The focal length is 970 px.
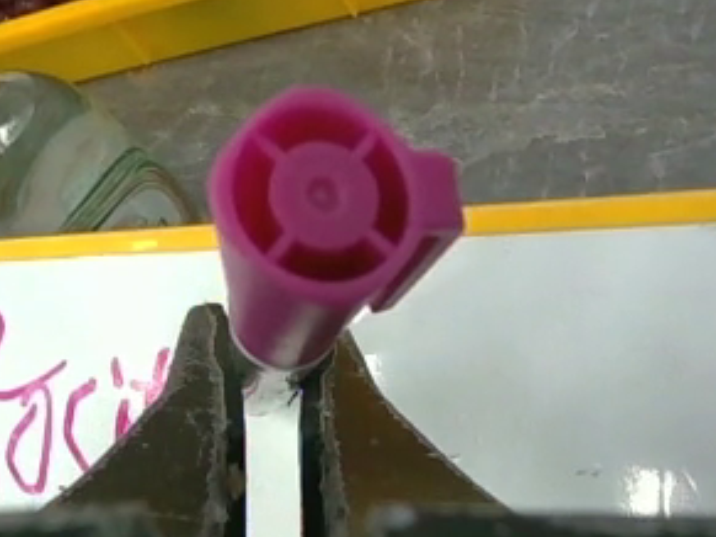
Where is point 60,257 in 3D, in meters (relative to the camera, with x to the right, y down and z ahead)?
(-0.074, -0.003, 0.236)

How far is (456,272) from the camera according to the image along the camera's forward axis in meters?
0.191

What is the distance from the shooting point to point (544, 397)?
0.618 ft

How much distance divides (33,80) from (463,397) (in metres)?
0.237

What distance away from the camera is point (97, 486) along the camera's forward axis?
3.45 inches

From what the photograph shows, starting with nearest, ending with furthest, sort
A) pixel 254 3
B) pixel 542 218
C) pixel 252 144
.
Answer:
pixel 252 144, pixel 542 218, pixel 254 3

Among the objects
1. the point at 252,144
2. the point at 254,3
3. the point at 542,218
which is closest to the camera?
the point at 252,144

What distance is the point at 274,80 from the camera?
487mm

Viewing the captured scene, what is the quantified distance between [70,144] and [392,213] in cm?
32.1

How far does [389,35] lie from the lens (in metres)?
0.470

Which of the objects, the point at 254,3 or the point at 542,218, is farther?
the point at 254,3

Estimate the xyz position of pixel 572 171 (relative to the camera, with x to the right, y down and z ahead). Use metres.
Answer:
(0.087, -0.040, 0.397)

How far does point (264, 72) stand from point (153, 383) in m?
0.293

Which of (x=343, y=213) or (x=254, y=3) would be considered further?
(x=254, y=3)

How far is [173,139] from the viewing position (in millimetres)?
496

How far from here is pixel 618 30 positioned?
1.373 feet

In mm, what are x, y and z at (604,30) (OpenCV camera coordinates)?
(107, -104, 422)

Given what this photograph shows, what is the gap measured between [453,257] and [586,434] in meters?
0.042

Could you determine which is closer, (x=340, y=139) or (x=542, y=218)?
(x=340, y=139)

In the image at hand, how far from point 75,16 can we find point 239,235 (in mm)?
458

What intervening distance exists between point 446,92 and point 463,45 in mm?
26

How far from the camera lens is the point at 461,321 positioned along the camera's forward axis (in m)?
0.193

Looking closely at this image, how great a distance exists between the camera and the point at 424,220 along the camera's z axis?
0.061m
